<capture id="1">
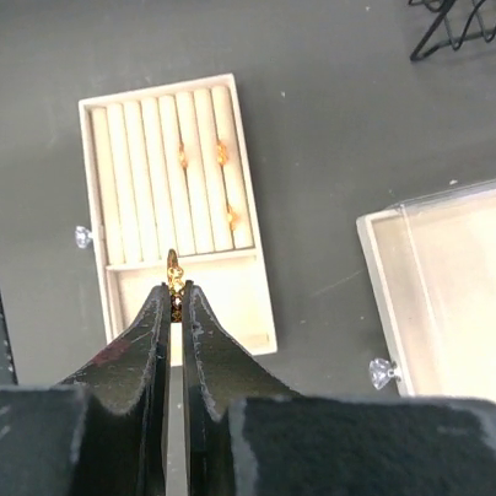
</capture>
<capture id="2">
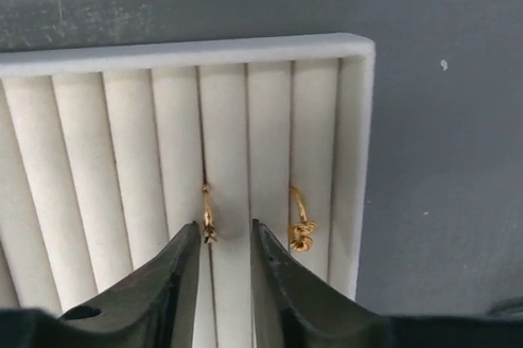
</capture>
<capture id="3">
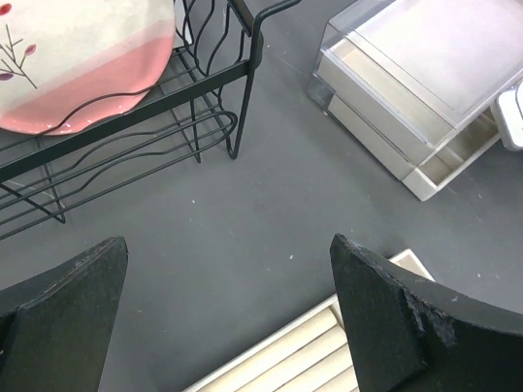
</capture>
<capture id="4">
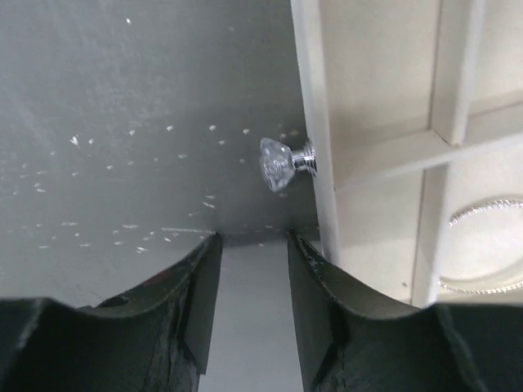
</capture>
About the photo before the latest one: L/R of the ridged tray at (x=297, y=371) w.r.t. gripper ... Right.
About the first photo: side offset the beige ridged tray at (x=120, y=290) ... 6 centimeters left.
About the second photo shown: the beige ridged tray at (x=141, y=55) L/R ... Left.
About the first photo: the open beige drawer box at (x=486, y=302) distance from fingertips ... 30 centimeters.
